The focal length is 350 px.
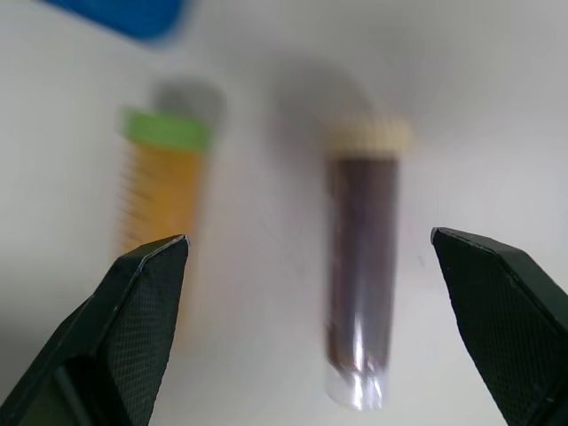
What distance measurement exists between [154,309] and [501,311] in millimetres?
72

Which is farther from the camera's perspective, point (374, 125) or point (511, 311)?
point (374, 125)

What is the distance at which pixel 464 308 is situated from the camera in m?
0.085

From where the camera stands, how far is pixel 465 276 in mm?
84

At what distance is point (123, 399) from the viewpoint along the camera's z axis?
6.1 centimetres

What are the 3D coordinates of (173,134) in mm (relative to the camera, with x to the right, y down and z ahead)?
(-42, -29, 136)

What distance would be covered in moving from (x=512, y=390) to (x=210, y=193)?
5.00 inches

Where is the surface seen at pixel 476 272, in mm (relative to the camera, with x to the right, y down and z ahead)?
(44, 15, 80)

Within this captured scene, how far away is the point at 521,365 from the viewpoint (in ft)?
0.213

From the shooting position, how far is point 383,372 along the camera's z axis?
150mm

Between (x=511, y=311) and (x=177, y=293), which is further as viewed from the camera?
(x=177, y=293)

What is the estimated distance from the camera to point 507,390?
0.069 metres

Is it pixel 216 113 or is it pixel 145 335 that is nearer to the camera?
pixel 145 335

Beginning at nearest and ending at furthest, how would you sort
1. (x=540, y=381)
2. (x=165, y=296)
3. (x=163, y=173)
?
(x=540, y=381), (x=165, y=296), (x=163, y=173)

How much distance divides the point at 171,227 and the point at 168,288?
2.56 inches

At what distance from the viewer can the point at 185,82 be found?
157 mm

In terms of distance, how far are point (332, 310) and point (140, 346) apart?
9.9 cm

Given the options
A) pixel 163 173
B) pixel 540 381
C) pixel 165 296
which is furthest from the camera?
pixel 163 173

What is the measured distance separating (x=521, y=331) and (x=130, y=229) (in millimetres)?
148

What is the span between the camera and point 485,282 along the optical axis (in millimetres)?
76

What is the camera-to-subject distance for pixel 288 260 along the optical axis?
0.528 ft

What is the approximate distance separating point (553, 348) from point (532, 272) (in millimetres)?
15

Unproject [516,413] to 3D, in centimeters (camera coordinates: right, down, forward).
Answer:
(4.4, 3.9, 6.6)
